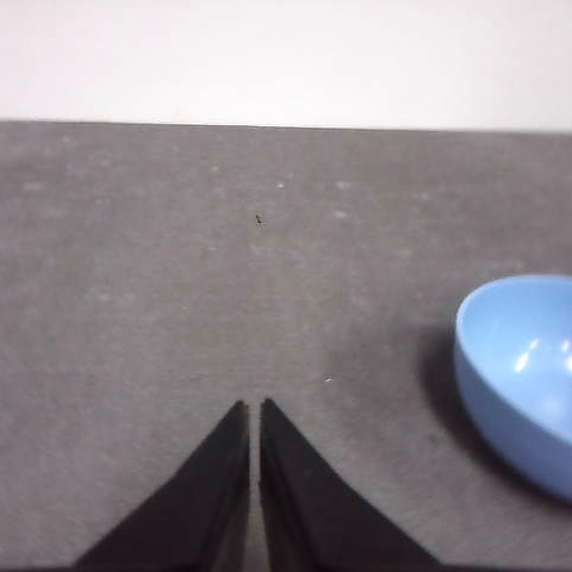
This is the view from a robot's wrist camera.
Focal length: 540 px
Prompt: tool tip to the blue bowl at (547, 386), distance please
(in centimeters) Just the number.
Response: 23.7

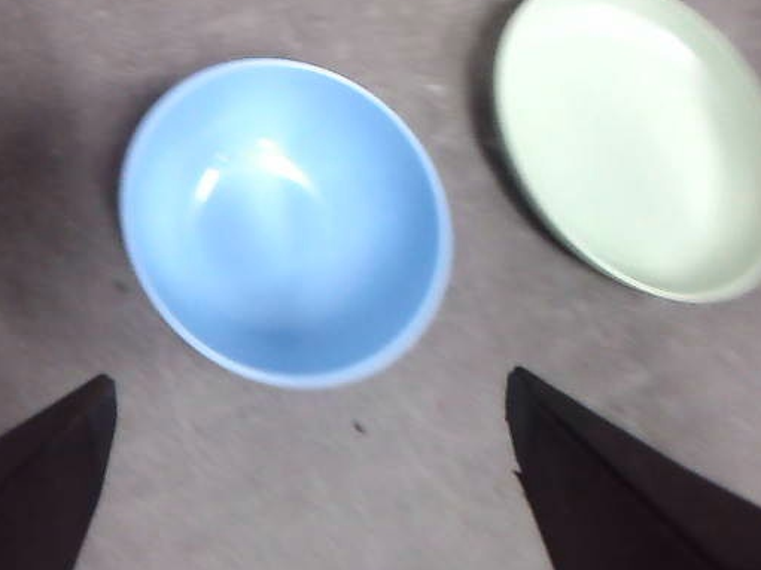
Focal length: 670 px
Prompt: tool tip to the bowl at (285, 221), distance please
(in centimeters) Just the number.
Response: 20.6

